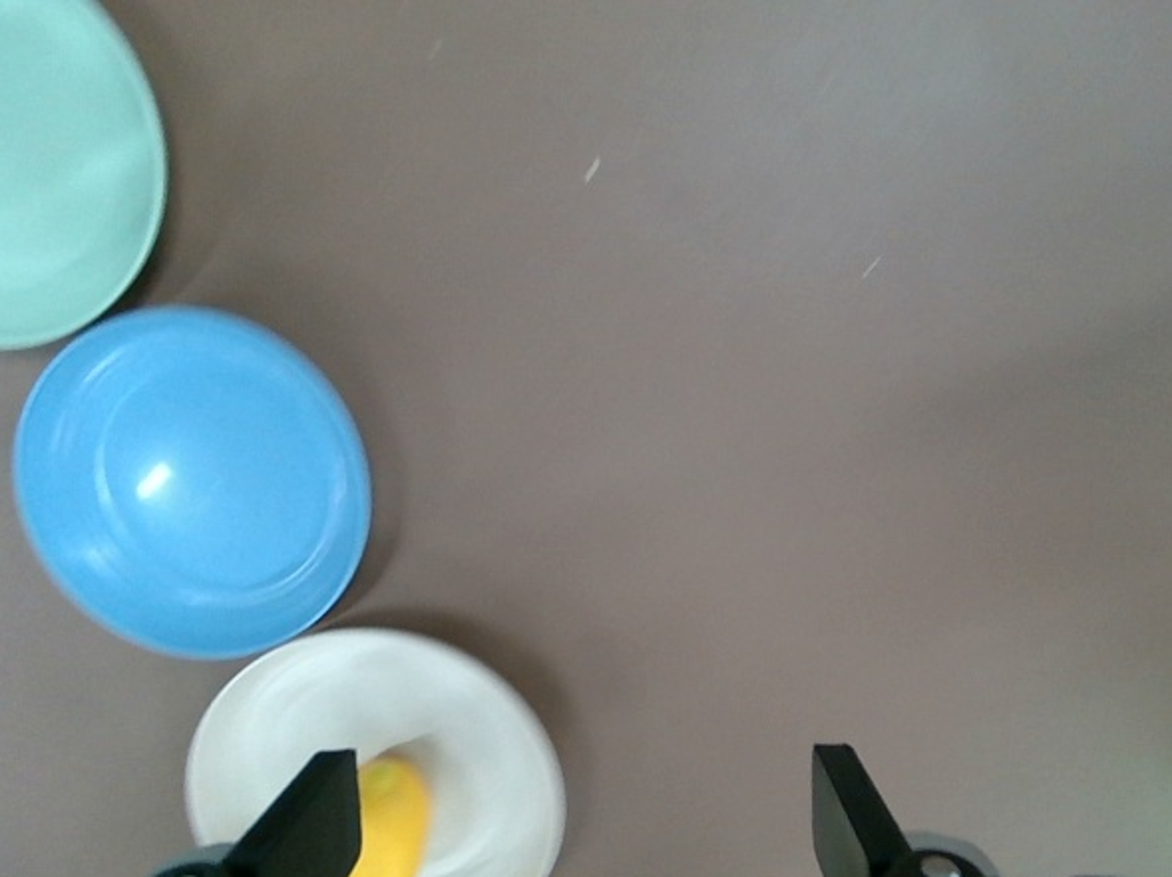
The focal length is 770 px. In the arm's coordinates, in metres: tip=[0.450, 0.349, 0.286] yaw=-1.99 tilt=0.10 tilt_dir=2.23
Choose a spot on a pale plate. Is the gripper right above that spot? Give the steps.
Pale plate: pixel (474, 734)
Where the gripper would land: (637, 483)
Offset right in the image ~ -0.102 m
Offset up in the image ~ -0.157 m
Image right, in the arm's axes = (cos(yaw), sin(yaw)) = (cos(-1.99), sin(-1.99)) = (-0.407, -0.913)
Image up, in the arm's axes = (-sin(yaw), cos(yaw)) = (0.913, -0.407)
Move = offset right * image right + offset up * image up = -0.102 * (-0.407, -0.913) + (-0.157) * (0.913, -0.407) = (-0.102, 0.157) m
New position = tip + move = (0.450, 0.349) + (-0.102, 0.157) = (0.348, 0.506) m
Distance to move = sqrt((-0.102)**2 + 0.157**2) = 0.187 m
Lined up (within 0.02 m)? 0.187 >= 0.02, so no
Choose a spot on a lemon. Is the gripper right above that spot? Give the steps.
Lemon: pixel (390, 828)
Where the gripper would land: (637, 483)
Offset right in the image ~ -0.141 m
Offset up in the image ~ -0.191 m
Image right, in the arm's axes = (cos(yaw), sin(yaw)) = (cos(-1.99), sin(-1.99)) = (-0.407, -0.913)
Image up, in the arm's axes = (-sin(yaw), cos(yaw)) = (0.913, -0.407)
Move = offset right * image right + offset up * image up = -0.141 * (-0.407, -0.913) + (-0.191) * (0.913, -0.407) = (-0.117, 0.206) m
New position = tip + move = (0.450, 0.349) + (-0.117, 0.206) = (0.333, 0.555) m
Distance to move = sqrt((-0.117)**2 + 0.206**2) = 0.237 m
Lined up (within 0.02 m)? 0.237 >= 0.02, so no
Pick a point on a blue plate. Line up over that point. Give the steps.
Blue plate: pixel (192, 480)
Where the gripper would land: (637, 483)
Offset right in the image ~ -0.253 m
Offset up in the image ~ 0.007 m
Image right, in the arm's axes = (cos(yaw), sin(yaw)) = (cos(-1.99), sin(-1.99)) = (-0.407, -0.913)
Image up, in the arm's axes = (-sin(yaw), cos(yaw)) = (0.913, -0.407)
Move = offset right * image right + offset up * image up = -0.253 * (-0.407, -0.913) + 0.007 * (0.913, -0.407) = (0.109, 0.228) m
New position = tip + move = (0.450, 0.349) + (0.109, 0.228) = (0.559, 0.577) m
Distance to move = sqrt(0.109**2 + 0.228**2) = 0.253 m
Lined up before moving (within 0.02 m)? 0.253 >= 0.02, so no
